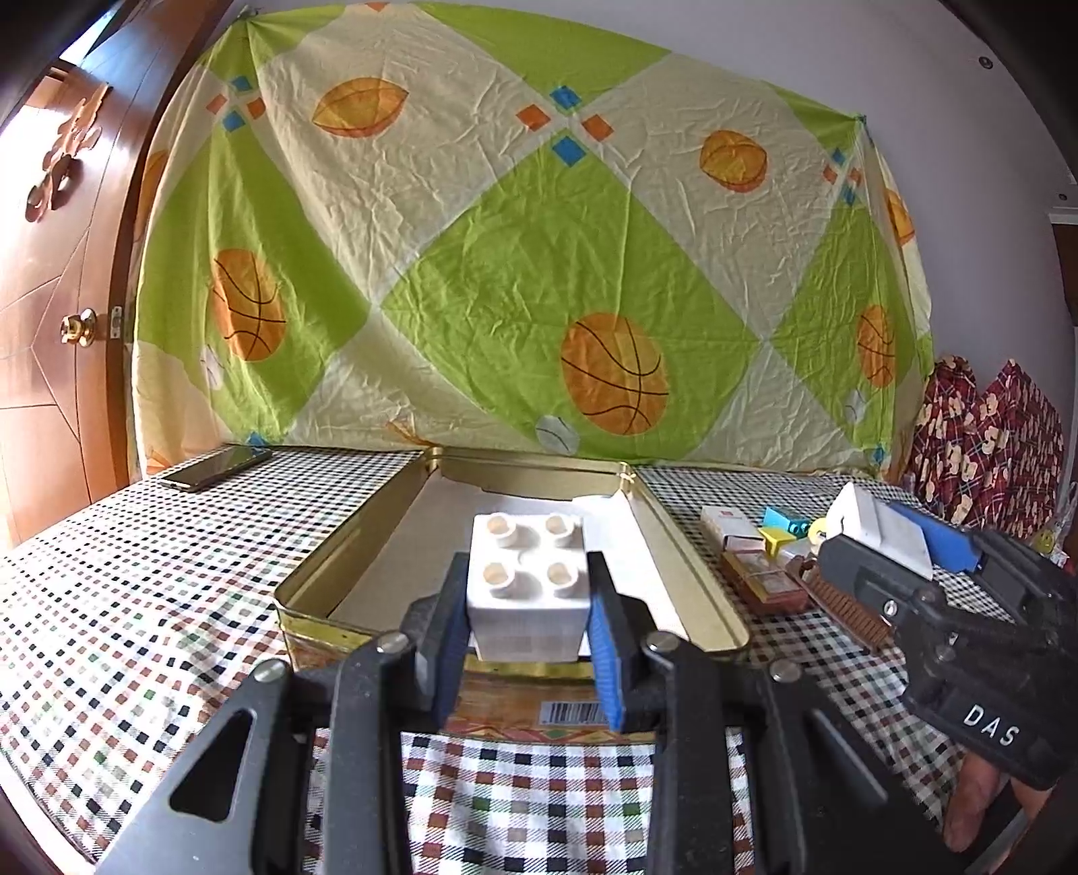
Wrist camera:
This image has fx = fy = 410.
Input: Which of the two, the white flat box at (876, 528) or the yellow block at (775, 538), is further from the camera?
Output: the yellow block
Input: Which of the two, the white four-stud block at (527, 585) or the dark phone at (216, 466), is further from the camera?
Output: the dark phone
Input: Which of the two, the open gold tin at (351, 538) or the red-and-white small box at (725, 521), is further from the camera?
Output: the red-and-white small box
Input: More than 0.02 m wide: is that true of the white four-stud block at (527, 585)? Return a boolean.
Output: true
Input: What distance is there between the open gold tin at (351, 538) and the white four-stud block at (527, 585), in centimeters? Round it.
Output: 16 cm
